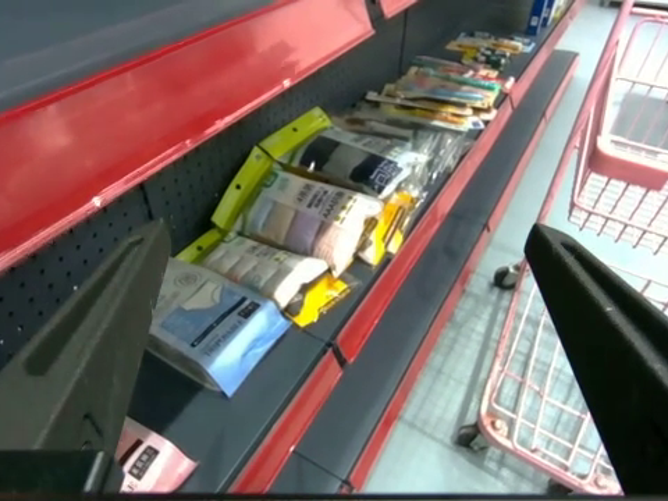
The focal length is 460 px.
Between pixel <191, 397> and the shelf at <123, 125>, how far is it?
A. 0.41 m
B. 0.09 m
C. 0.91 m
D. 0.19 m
A
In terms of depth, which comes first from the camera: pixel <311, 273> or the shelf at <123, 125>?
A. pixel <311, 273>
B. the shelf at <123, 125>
B
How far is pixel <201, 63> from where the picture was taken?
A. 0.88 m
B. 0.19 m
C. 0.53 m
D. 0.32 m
B
